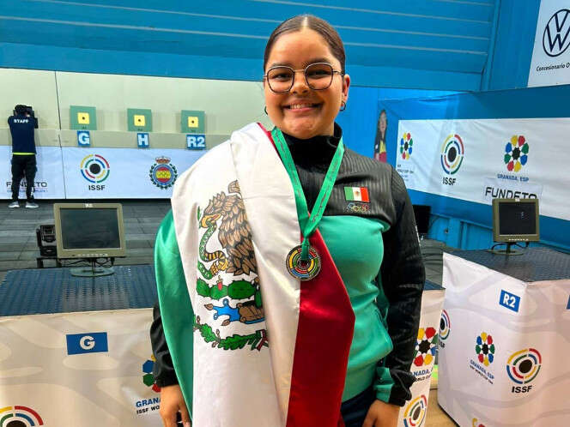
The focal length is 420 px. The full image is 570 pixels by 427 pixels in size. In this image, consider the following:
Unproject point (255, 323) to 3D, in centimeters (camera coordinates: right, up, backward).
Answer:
(-6, -21, -79)

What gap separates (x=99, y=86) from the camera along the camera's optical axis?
7629mm

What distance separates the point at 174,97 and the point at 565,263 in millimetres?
7315

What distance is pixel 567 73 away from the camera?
10.3 ft

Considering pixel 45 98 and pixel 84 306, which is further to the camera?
pixel 45 98

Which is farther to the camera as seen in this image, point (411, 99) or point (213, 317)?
point (411, 99)

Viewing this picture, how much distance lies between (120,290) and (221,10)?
209 centimetres

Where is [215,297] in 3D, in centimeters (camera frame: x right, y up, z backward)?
(-13, -16, -79)

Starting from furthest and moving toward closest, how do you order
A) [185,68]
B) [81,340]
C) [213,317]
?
[185,68] > [81,340] > [213,317]

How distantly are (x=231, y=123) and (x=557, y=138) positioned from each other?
6130 millimetres

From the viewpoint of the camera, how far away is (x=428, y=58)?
3367 millimetres

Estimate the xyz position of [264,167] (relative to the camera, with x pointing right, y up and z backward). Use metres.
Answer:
(-0.04, 0.09, -0.84)

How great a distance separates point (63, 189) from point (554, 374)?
746 centimetres

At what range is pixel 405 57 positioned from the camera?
3297 millimetres

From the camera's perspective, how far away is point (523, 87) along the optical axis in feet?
11.7

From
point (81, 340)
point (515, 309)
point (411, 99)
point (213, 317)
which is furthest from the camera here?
point (411, 99)

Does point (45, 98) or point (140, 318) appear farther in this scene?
point (45, 98)

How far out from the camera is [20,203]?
276 inches

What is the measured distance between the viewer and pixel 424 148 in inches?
195

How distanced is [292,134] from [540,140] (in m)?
3.36

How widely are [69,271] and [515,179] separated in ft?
11.9

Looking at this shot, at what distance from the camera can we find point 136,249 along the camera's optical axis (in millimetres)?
4648

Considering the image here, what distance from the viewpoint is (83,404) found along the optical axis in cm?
136
